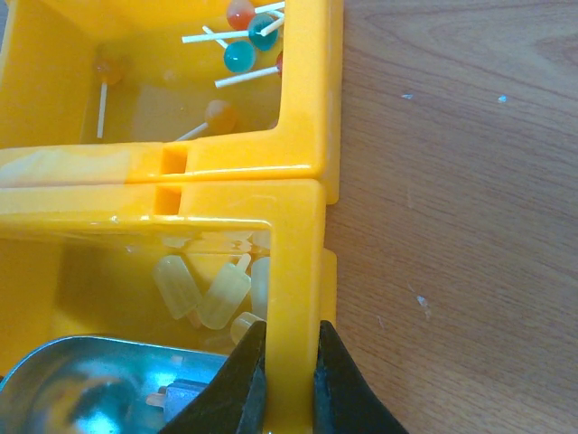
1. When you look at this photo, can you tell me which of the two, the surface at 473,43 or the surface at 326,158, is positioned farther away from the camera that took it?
the surface at 473,43
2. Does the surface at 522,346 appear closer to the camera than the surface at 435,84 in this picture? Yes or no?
yes
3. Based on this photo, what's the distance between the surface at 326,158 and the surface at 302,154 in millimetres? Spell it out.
five millimetres
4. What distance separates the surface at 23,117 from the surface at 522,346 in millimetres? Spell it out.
two hundred twenty-nine millimetres
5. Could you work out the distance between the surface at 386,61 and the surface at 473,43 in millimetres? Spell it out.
thirty-five millimetres
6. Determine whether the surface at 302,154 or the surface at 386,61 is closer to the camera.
the surface at 302,154
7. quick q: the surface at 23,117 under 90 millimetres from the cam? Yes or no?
no
